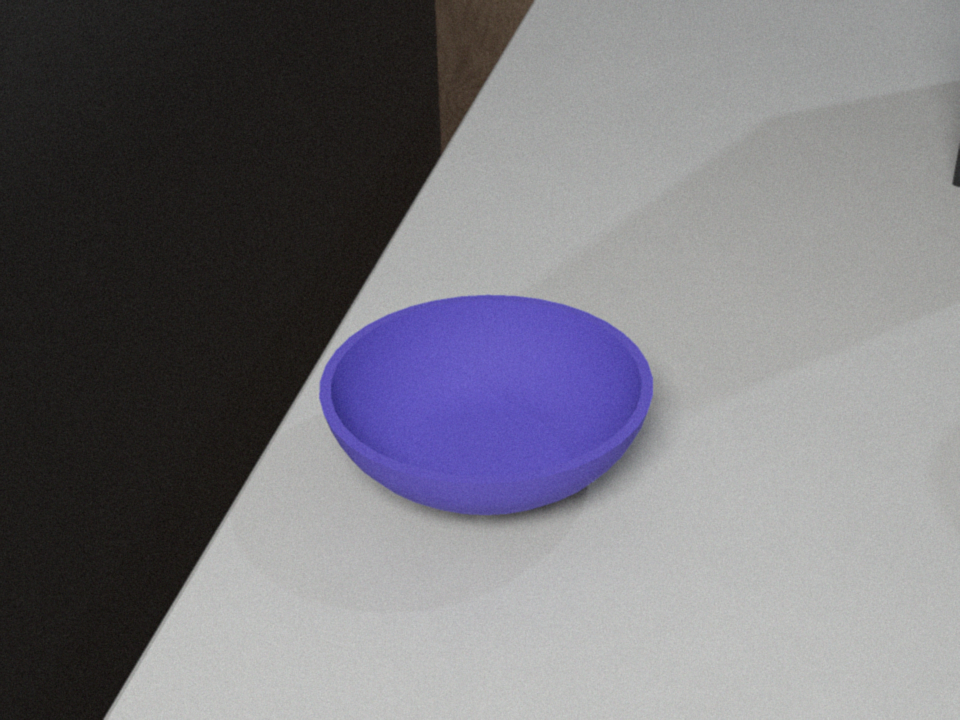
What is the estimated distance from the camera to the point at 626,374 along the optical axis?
367 mm

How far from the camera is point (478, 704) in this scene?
0.982ft

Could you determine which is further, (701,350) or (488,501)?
(701,350)

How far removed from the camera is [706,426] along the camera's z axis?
1.253 ft

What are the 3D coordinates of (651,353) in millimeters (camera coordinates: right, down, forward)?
(51, -2, 413)

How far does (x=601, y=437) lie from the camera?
1.194ft

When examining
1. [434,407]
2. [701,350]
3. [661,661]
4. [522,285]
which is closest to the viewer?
[661,661]

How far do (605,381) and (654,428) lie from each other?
0.020 m

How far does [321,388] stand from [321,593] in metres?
0.055

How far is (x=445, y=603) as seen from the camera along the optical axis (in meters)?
0.326

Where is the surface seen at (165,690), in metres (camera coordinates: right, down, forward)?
(-0.069, 0.073, 0.305)

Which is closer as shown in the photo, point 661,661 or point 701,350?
point 661,661

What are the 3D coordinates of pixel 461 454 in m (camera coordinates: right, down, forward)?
(-0.005, 0.025, 0.367)

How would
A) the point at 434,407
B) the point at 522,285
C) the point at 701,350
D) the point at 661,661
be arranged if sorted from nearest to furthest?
1. the point at 661,661
2. the point at 434,407
3. the point at 701,350
4. the point at 522,285

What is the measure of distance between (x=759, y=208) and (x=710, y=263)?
0.147 ft

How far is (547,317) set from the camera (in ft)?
1.272

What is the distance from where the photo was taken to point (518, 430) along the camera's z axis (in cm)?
37.5

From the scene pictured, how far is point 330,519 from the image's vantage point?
35.2 cm

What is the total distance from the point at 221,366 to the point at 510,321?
0.332 m

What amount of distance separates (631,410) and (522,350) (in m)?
0.047

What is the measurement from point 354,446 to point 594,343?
0.265 feet

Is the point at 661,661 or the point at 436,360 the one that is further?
the point at 436,360

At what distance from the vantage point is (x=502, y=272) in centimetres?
45.6
